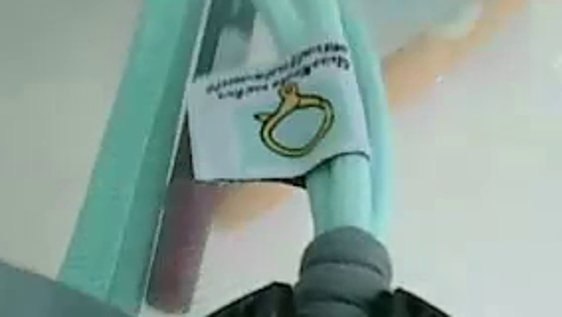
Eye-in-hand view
Measure the width of the white label from the image. I need it in cm.

2.1 cm

Range to the white label? I need it in cm.

15.3 cm

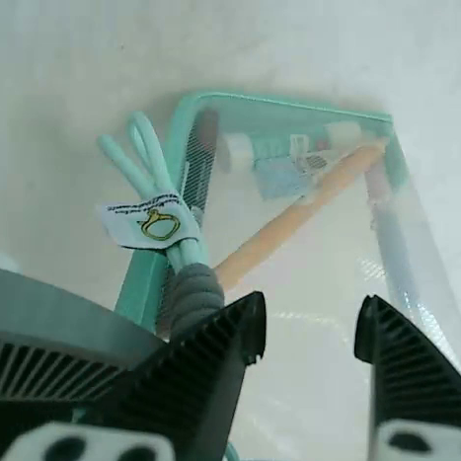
Range to the white paper tag at pixel 158,222? I need it in cm.

15.2 cm

